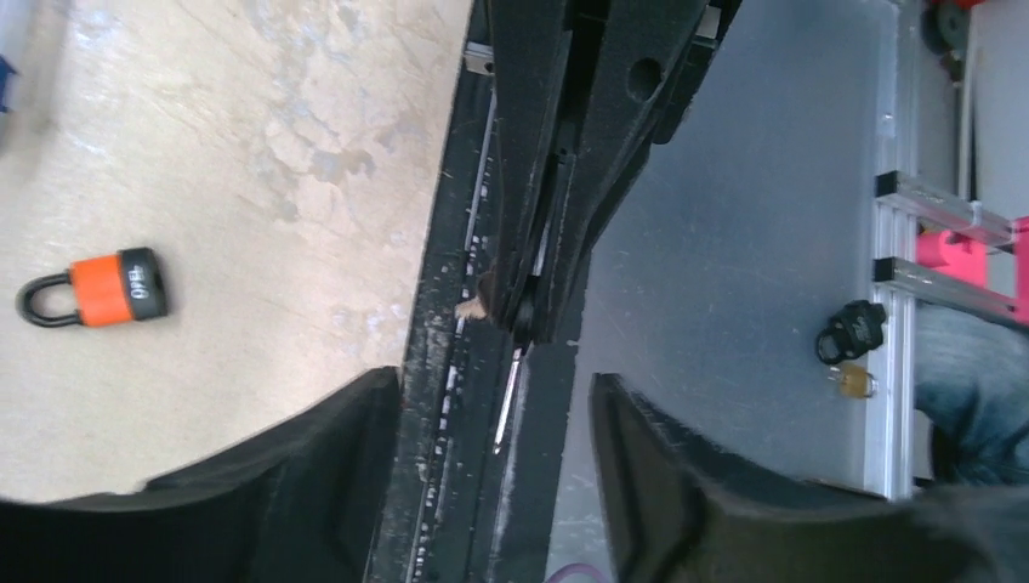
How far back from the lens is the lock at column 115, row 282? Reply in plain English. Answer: Looks like 318 millimetres.
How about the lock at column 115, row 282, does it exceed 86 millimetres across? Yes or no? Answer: no
